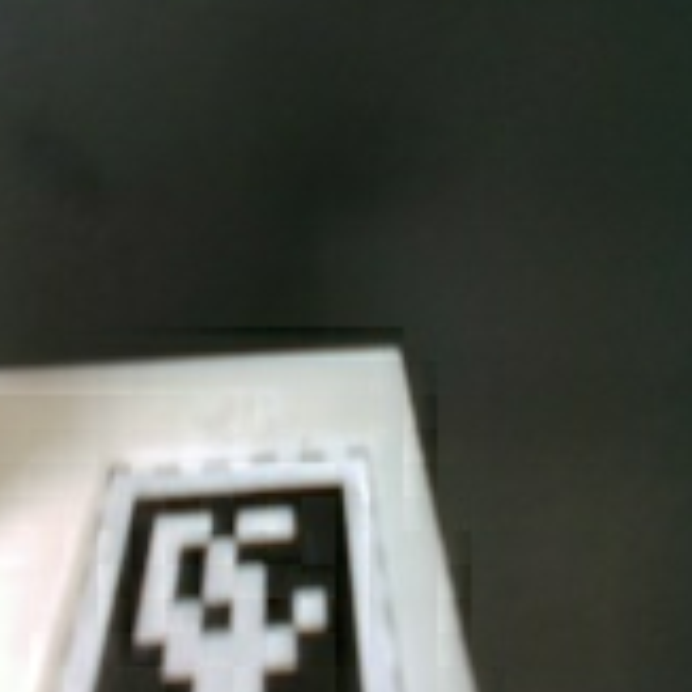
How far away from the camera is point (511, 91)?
112 mm

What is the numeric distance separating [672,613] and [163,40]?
0.369ft

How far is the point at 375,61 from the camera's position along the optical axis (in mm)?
111

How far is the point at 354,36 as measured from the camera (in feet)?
0.36

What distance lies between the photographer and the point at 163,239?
4.61 inches

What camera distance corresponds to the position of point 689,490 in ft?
0.42

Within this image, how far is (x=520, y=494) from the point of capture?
0.421ft

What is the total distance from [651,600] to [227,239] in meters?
0.09

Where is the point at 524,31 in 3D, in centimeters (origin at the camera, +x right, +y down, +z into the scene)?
(2.8, -2.8, 11.1)

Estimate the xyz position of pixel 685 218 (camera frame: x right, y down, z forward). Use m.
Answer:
(0.057, -0.012, 0.117)

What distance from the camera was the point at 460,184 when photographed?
0.379 feet

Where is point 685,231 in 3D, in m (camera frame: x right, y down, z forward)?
(0.057, -0.011, 0.118)

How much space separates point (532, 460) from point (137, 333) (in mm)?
74

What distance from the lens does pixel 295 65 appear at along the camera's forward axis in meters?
0.11

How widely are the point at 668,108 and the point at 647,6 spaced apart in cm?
1.0

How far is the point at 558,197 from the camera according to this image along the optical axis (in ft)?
0.38

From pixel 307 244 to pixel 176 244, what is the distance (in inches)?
0.92
